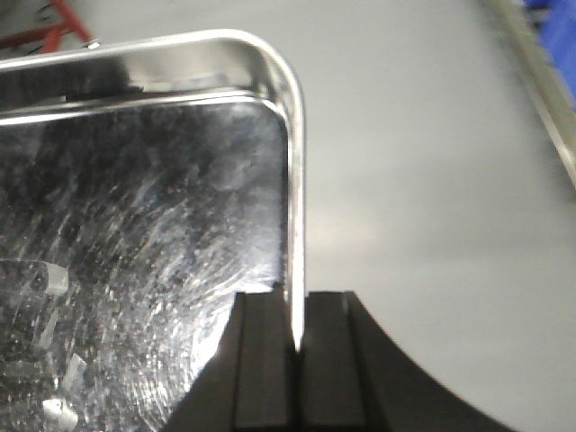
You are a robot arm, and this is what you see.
* **pixel x=261, y=315 depth (centimeters):** 10.4
* **measured depth of the tray @ x=134, y=224 (centimeters):** 15.9
* **pixel x=26, y=359 z-depth (centimeters):** 17.0
* **pixel x=196, y=410 camera depth (centimeters):** 7.8
* **pixel x=239, y=235 depth (from camera) (centimeters):** 15.6
